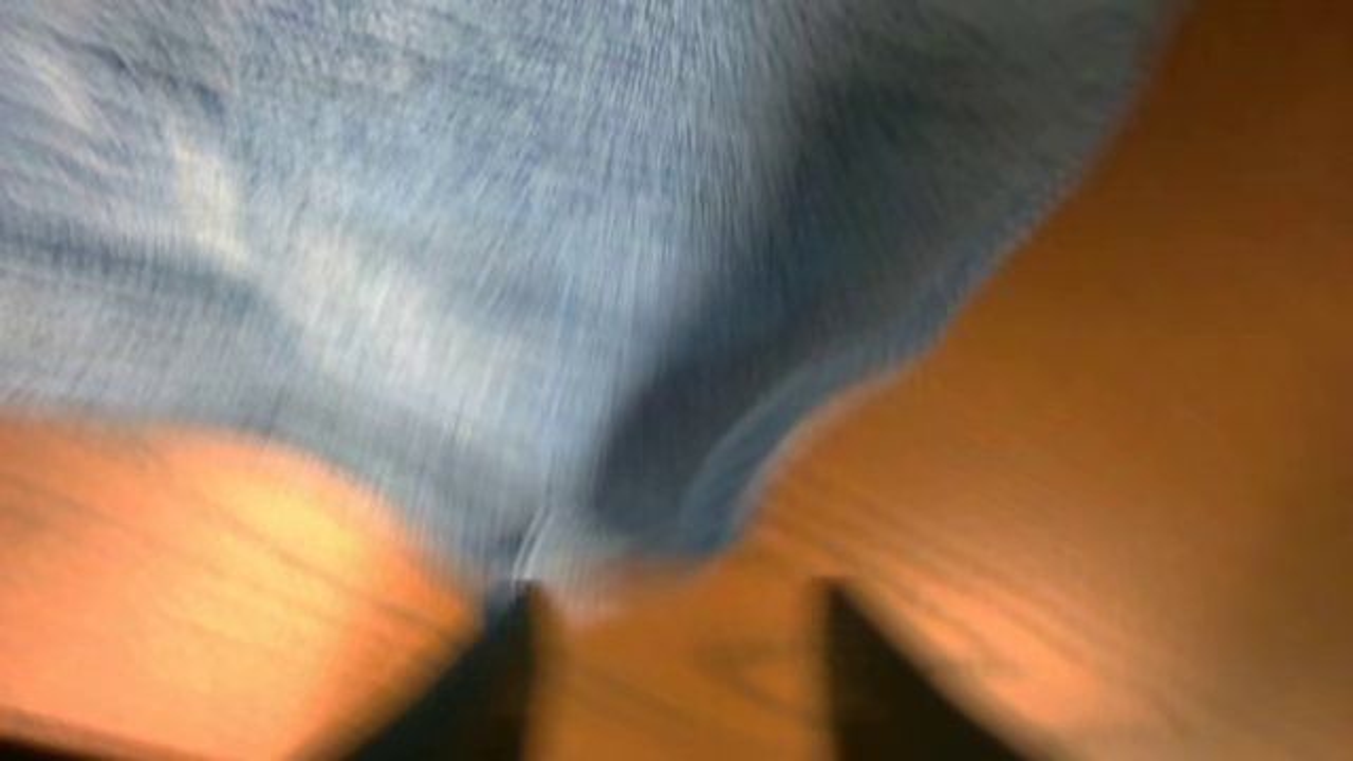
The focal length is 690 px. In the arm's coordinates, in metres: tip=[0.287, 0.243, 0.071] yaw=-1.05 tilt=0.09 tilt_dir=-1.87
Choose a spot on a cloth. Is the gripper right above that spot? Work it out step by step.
Cloth: at (487, 244)
Going straight down, the gripper lands at: (651, 358)
Gap right in the picture ≈ -0.036 m
Gap up in the picture ≈ 0.030 m
Picture right, in the arm's axes = (cos(yaw), sin(yaw)) = (cos(-1.05), sin(-1.05)) = (0.498, -0.867)
Picture up, in the arm's axes = (-sin(yaw), cos(yaw)) = (0.867, 0.498)
Move = gap right * picture right + gap up * picture up = -0.036 * (0.498, -0.867) + 0.030 * (0.867, 0.498) = (0.008, 0.046) m
New position = tip + move = (0.287, 0.243) + (0.008, 0.046) = (0.295, 0.289) m
Distance to move = sqrt(0.008^2 + 0.046^2) = 0.047 m
Lined up (within 0.02 m)? 0.047 >= 0.02, so no
